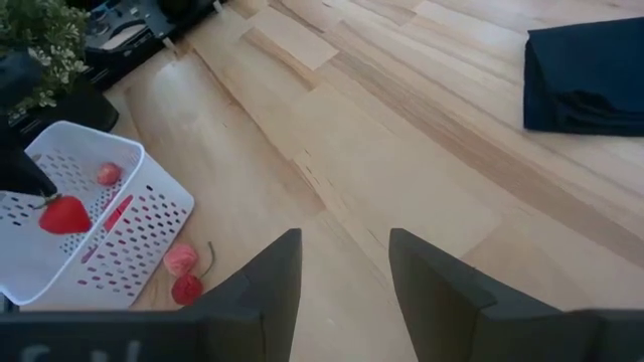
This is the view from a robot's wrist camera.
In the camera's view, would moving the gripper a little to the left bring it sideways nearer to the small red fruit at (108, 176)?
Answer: yes
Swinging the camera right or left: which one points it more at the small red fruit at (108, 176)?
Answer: left
